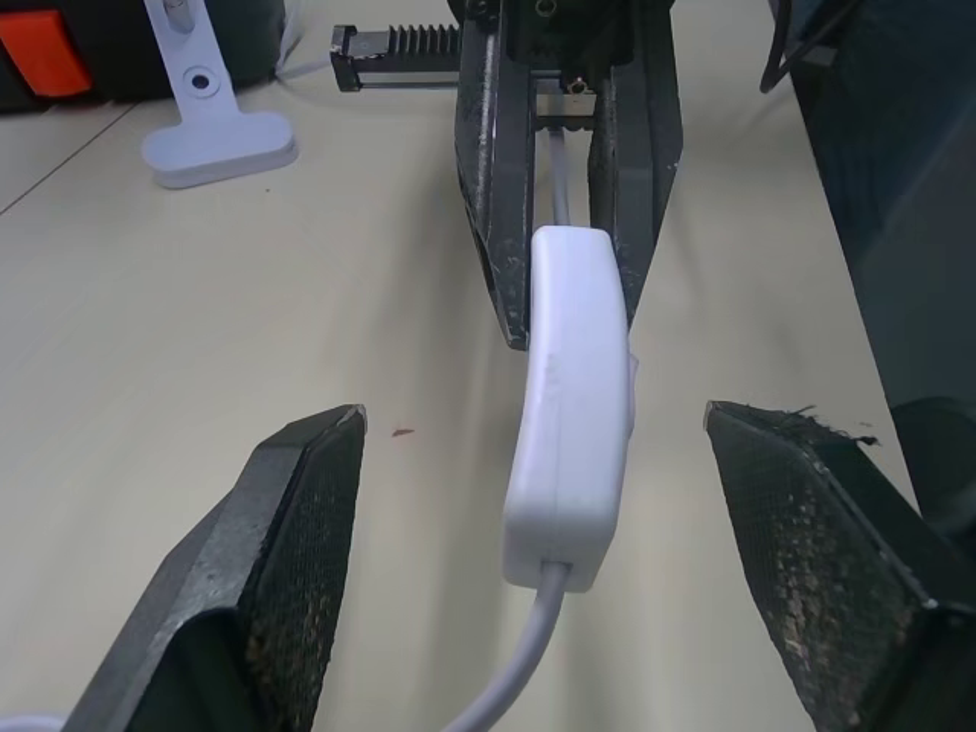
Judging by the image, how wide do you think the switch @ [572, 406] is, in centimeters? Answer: Something like 1.5 centimeters.
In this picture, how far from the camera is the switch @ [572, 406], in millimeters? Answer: Looks like 84 millimeters.
